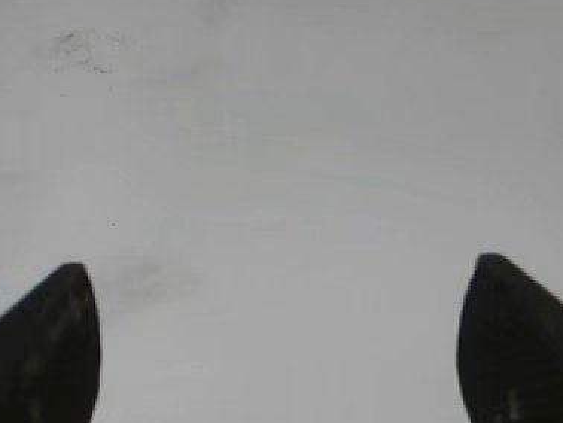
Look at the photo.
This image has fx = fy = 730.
point 61,240 camera depth	395 millimeters
point 35,148 z-depth	431 millimeters
foreground pick, point 176,274 vs point 344,97	point 176,274
lens-to-point 483,82 distance	441 millimeters
depth of point 127,200	408 millimeters
